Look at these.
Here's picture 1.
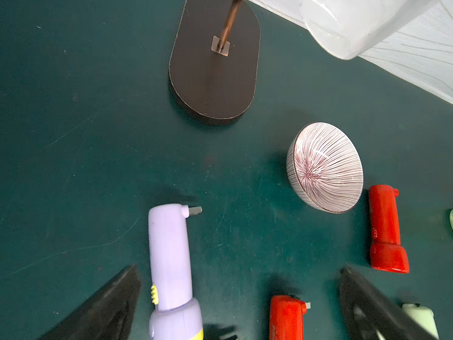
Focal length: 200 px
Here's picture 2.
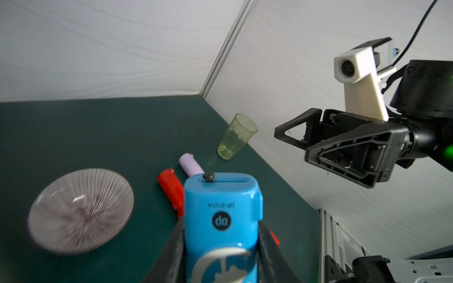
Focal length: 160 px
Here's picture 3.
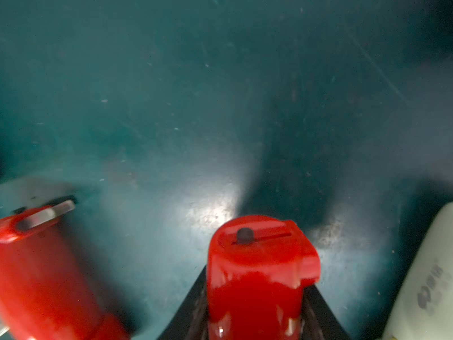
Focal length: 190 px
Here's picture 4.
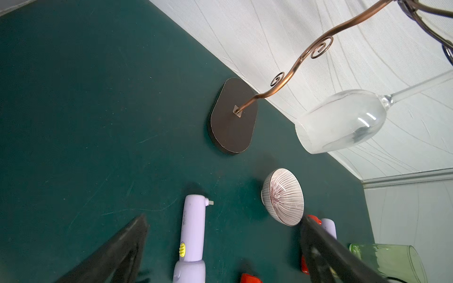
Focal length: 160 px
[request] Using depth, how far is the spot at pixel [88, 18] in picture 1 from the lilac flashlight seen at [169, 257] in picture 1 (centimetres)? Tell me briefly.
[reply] Roughly 28.6 cm in a straight line.
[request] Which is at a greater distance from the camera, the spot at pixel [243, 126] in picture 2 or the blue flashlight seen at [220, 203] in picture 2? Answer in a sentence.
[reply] My answer is the spot at pixel [243, 126] in picture 2.
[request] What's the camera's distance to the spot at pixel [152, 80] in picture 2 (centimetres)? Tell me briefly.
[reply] 55.8 cm or so.
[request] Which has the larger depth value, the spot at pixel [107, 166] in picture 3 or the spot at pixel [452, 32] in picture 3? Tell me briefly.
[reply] The spot at pixel [107, 166] in picture 3, I'd say.
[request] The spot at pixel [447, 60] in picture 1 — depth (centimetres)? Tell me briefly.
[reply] Depth: 42.4 cm.
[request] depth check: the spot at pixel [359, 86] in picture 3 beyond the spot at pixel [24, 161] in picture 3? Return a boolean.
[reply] False
